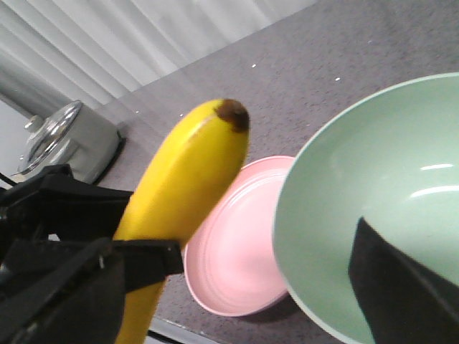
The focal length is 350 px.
Relative to the jaws, the side-to-side position of the green bowl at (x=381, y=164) is 13 centimeters to the right.
Depth aside, aligning with the banana needs a move of 2 centimeters to the left and 2 centimeters up.
For the arm to point straight at the pink plate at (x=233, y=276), its up/down shift in the gripper's own frame is 19 centimeters down.
The axial distance from the jaws to the green bowl is 19 centimeters.
The distance from the camera to the banana comes out to 15 centimeters.
The z-distance from the camera to the pink plate is 40 centimeters.
